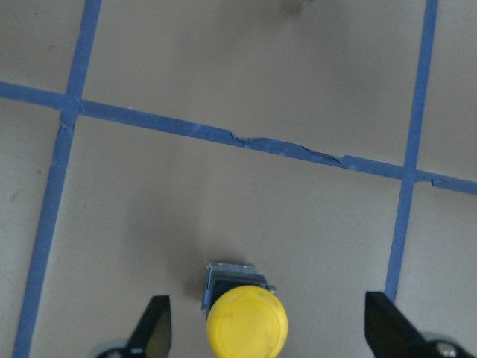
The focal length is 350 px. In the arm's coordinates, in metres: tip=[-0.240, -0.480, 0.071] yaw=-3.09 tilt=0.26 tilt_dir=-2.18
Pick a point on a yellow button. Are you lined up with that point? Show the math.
Yellow button: at (246, 322)
Where the gripper would land: (263, 301)
Offset right in the picture ≈ -0.009 m
Offset up in the picture ≈ -0.010 m
Picture right, in the arm's axes = (cos(yaw), sin(yaw)) = (cos(-3.09), sin(-3.09)) = (-0.999, -0.052)
Picture up, in the arm's axes = (-sin(yaw), cos(yaw)) = (0.052, -0.999)
Move = offset right × picture right + offset up × picture up = -0.009 × (-0.999, -0.052) + (-0.010) × (0.052, -0.999) = (0.008, 0.010) m
Target = tip + move = (-0.240, -0.480) + (0.008, 0.010) = (-0.232, -0.470) m
Length of the move = √(0.008² + 0.010²) = 0.013 m
Lined up (within 0.02 m)? 0.013 < 0.02, so yes
